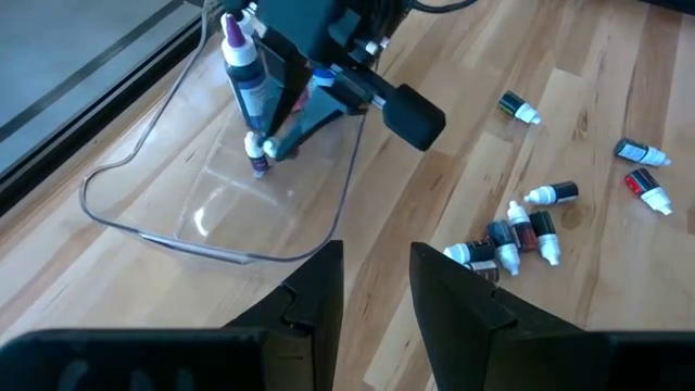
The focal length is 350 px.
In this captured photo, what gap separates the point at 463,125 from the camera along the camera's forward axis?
0.392 m

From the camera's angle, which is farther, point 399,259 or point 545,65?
point 545,65

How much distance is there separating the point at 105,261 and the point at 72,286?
0.031 meters

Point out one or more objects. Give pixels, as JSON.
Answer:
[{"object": "clear plastic tub", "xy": [142, 212]}]

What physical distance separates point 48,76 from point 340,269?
210.9 cm

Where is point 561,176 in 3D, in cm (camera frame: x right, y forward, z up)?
(21.9, 36.1, 2.3)

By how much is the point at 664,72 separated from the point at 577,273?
1.057 feet

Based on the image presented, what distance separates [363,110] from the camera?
0.250 meters

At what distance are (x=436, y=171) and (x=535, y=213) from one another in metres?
0.101

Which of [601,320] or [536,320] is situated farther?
[601,320]

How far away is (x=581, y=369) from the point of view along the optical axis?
0.132 feet

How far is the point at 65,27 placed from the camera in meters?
1.752

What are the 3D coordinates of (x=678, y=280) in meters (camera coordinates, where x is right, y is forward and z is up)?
(0.291, 0.309, -0.073)

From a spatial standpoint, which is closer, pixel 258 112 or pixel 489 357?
pixel 489 357

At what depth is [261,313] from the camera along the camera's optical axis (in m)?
0.062

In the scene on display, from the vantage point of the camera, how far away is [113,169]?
0.360 metres

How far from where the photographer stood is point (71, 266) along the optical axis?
1.018 ft

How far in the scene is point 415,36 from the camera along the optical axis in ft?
1.522
